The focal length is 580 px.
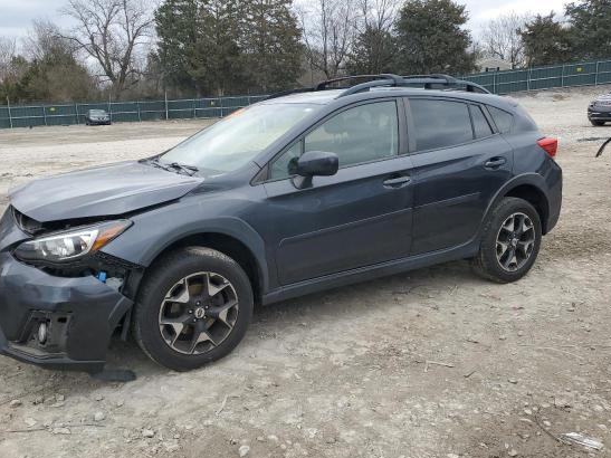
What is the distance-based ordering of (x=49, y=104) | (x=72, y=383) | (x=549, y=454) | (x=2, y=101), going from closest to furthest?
1. (x=549, y=454)
2. (x=72, y=383)
3. (x=49, y=104)
4. (x=2, y=101)

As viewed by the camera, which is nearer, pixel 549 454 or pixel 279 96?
pixel 549 454

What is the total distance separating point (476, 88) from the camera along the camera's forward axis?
5.17m

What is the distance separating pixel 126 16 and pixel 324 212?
65676mm

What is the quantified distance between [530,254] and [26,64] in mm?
69517

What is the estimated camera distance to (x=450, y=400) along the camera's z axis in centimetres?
320

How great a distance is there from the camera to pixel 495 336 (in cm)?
399

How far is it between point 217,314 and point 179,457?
3.10 ft

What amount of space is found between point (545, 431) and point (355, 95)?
2514mm

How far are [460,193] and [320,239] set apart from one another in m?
1.35

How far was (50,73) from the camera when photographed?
177ft

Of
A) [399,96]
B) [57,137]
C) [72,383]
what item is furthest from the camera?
[57,137]

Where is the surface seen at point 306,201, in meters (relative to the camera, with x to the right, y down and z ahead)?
(0.01, -0.18, 3.82)

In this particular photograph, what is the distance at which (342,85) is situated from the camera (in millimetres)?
5457

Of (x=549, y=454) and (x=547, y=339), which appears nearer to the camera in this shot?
(x=549, y=454)

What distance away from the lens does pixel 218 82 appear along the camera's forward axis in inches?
2173

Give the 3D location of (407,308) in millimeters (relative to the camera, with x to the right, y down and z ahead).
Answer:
(776, 611, 4465)

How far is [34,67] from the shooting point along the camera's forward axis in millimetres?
57004

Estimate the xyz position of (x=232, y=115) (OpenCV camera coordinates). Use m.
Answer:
(-0.62, -0.96, 4.91)

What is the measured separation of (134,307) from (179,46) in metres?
56.9

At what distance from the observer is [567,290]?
4.81m

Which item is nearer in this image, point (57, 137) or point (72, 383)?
point (72, 383)

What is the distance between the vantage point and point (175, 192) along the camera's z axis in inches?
135
